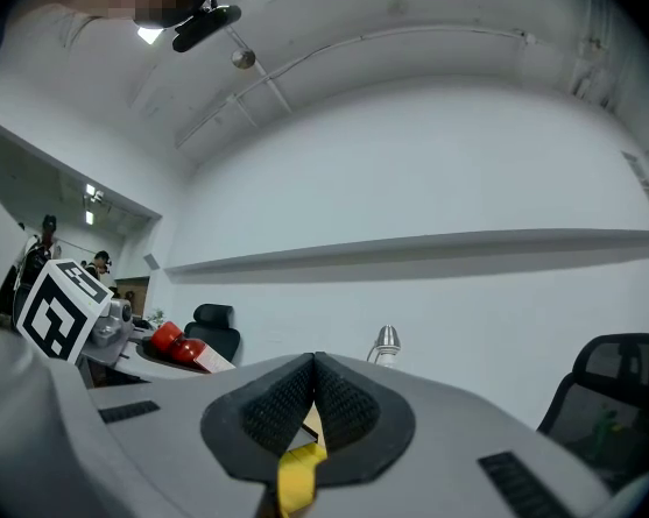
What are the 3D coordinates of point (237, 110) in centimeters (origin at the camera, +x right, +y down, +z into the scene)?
(-95.4, -170.3, 151.9)

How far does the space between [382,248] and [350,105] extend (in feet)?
4.473

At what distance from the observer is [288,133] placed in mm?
1454

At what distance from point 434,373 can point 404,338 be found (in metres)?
0.220

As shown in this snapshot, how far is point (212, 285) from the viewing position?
1.365 metres

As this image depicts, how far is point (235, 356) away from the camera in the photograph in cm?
105.4

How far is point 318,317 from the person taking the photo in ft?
3.104

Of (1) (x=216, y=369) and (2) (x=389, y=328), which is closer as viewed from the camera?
(1) (x=216, y=369)

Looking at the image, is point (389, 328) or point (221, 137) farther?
point (221, 137)

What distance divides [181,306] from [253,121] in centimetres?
219.9

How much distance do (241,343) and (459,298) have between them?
1.335 meters

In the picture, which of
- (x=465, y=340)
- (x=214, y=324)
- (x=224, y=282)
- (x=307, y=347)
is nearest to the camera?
(x=465, y=340)

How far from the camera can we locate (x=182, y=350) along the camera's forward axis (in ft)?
0.404

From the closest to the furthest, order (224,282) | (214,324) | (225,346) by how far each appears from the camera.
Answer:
(225,346)
(214,324)
(224,282)

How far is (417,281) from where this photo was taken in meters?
0.828

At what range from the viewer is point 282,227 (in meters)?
1.057

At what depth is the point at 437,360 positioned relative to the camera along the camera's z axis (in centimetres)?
67.2

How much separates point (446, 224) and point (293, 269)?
0.885 meters

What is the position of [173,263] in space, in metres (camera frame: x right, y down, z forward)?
(-1.644, 0.035, 1.539)

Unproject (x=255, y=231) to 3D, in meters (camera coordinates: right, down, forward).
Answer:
(-0.467, -0.194, 1.142)

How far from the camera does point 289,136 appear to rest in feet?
4.665

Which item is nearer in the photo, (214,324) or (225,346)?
(225,346)

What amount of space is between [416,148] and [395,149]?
0.125 m
